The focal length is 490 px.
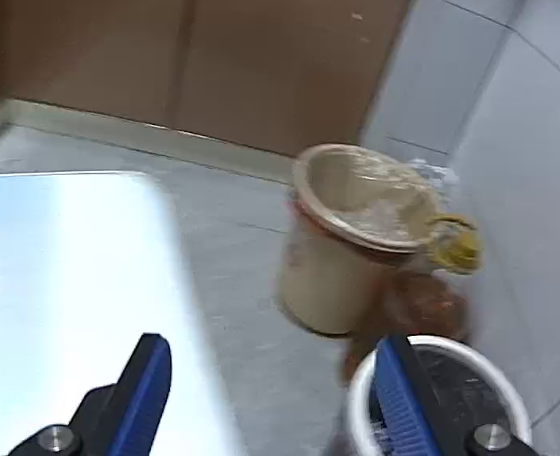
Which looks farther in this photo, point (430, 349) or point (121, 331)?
point (430, 349)

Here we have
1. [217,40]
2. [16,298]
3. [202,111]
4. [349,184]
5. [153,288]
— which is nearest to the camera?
[16,298]

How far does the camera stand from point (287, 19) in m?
0.970

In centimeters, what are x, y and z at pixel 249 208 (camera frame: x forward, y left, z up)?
(115.0, 7.1, 4.5)

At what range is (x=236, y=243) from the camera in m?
1.055

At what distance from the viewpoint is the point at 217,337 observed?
85.6 cm

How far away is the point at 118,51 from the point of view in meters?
1.023

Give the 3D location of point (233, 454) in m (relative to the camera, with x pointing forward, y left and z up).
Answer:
(0.249, 0.025, -0.125)

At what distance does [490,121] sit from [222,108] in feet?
1.984

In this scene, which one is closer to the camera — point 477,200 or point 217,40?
point 477,200

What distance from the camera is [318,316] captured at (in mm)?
885

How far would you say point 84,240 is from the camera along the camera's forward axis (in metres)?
0.333

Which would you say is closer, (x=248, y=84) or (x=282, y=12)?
(x=282, y=12)

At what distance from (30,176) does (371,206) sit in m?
0.640

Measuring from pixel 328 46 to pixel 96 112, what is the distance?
0.583m

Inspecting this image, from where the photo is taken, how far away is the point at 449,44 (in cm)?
82.0

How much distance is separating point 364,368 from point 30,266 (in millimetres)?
395

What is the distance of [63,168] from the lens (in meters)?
1.078

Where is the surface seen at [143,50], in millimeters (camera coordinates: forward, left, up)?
(1021, 308, 399)

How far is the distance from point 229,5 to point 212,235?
0.495 m

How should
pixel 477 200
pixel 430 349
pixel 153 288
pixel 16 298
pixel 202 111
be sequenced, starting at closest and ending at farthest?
pixel 16 298 < pixel 153 288 < pixel 430 349 < pixel 477 200 < pixel 202 111

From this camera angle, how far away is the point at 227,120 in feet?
3.731

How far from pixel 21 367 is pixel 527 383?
0.608 m
